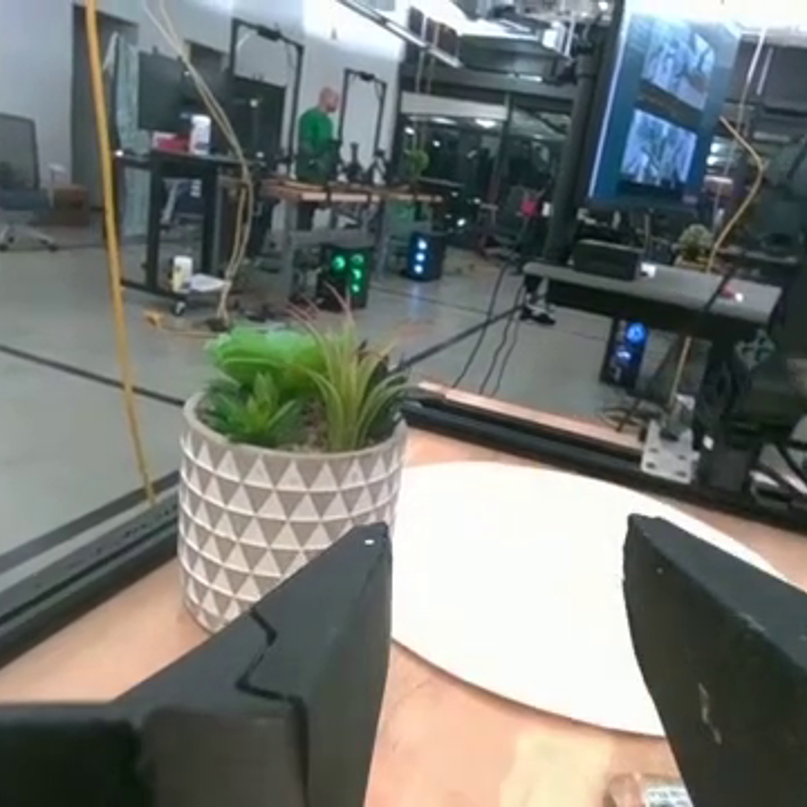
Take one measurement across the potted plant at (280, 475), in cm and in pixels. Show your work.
Real size ~ 12.1 cm
Endpoints: (182, 475), (400, 475)
Apparent size = 400 - 182 = 218 px
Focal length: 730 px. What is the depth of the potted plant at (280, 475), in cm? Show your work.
Distance = focal length * real size / apparent size = 730 * 12.1 / 218 = 40.5 cm
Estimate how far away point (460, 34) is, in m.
5.068
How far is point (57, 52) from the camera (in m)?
5.589
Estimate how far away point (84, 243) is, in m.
5.637
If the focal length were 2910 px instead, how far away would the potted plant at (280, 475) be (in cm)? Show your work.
Distance = focal length * real size / apparent size = 2910 * 12.1 / 218 = 161.5 cm
